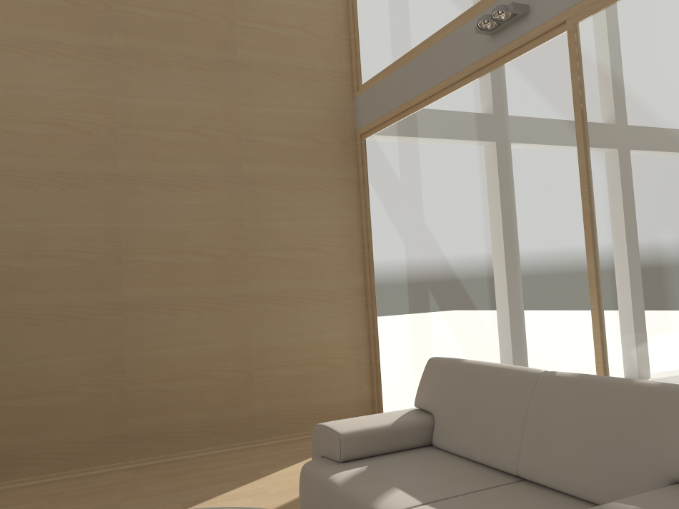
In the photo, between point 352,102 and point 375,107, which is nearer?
point 375,107

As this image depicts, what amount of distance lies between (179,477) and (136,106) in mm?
2847

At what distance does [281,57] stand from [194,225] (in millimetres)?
1710

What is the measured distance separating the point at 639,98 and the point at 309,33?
11.2 ft

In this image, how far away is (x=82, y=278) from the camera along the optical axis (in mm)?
4791

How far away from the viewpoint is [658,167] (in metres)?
2.98

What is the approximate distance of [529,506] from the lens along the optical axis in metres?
2.23

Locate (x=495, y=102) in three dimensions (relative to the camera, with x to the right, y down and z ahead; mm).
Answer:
(1013, -987, 4090)

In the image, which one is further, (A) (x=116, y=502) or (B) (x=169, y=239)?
(B) (x=169, y=239)

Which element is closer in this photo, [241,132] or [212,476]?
[212,476]

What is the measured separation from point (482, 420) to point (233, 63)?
3.84m

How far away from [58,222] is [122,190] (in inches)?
20.6

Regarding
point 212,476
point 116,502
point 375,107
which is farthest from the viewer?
point 375,107

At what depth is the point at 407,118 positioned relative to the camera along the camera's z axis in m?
5.08

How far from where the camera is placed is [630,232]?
3.14m

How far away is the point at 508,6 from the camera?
12.2ft

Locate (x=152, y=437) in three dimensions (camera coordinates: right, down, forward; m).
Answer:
(-1.44, 1.41, 4.91)

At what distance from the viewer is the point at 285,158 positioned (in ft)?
18.2

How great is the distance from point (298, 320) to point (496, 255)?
2011 millimetres

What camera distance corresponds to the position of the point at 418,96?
488cm

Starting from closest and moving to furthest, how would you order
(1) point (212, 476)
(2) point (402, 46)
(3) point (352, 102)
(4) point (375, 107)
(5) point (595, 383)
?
(5) point (595, 383) < (1) point (212, 476) < (2) point (402, 46) < (4) point (375, 107) < (3) point (352, 102)

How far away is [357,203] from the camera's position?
229 inches

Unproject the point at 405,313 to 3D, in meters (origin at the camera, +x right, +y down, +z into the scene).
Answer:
(0.54, 0.48, 5.21)
